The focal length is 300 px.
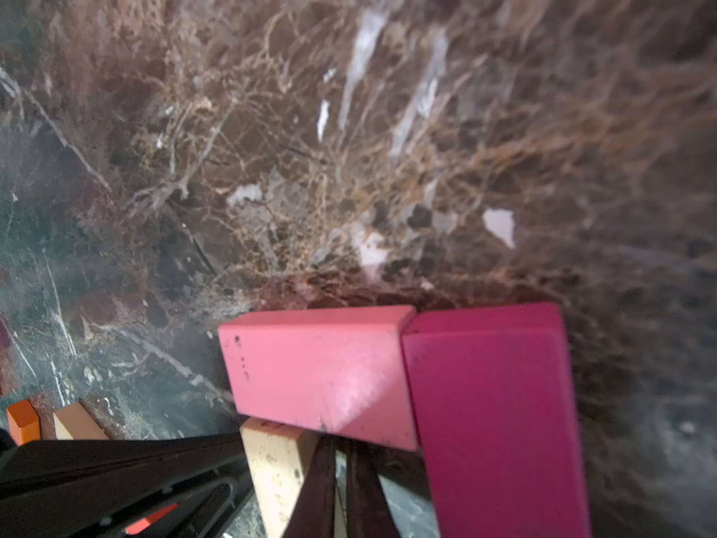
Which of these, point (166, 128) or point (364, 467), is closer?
point (364, 467)

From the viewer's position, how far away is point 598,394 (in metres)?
0.064

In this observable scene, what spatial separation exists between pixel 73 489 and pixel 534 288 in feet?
0.433

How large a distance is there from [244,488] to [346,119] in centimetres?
12.0

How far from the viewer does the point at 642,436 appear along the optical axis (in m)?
0.062

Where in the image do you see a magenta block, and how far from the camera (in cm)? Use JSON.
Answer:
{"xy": [493, 418], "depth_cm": 5.9}

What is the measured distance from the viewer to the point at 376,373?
6.9 cm

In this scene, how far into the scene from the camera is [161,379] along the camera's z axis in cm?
14.4

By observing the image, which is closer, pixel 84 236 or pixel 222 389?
pixel 222 389

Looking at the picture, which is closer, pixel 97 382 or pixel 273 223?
pixel 273 223

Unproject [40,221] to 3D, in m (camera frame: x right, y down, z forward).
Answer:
(-0.199, -0.028, 0.176)

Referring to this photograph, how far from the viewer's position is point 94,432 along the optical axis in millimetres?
193

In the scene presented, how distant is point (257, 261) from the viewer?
0.325 ft

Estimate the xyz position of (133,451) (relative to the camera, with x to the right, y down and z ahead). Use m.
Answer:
(-0.076, 0.058, 0.096)

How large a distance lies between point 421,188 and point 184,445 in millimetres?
110

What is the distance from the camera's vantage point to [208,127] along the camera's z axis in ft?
0.321

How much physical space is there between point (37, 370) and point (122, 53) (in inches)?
10.94

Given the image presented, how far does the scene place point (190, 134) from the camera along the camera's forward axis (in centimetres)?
10.2
